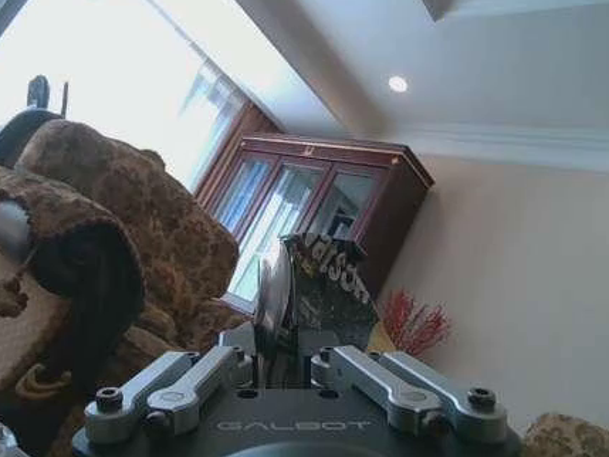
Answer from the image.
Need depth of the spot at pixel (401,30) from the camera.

313.5 cm

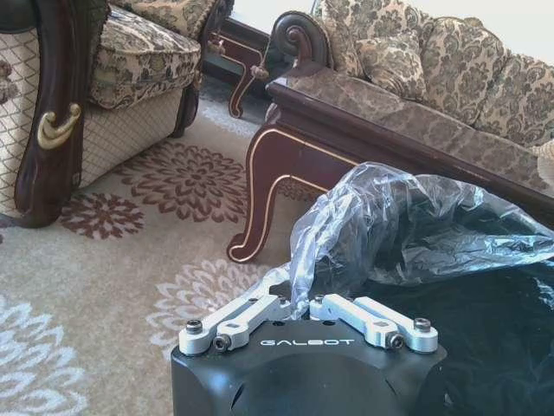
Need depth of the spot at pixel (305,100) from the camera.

71.5 cm

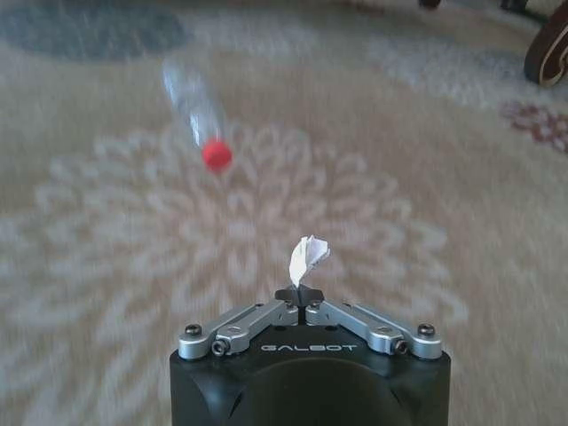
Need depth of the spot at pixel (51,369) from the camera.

23.5 cm

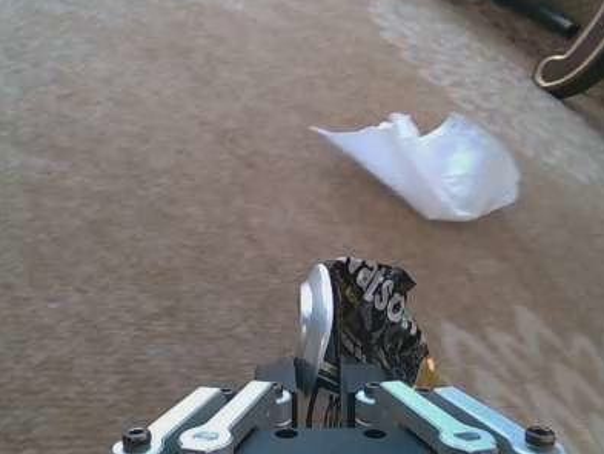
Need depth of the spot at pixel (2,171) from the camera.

28.4 cm

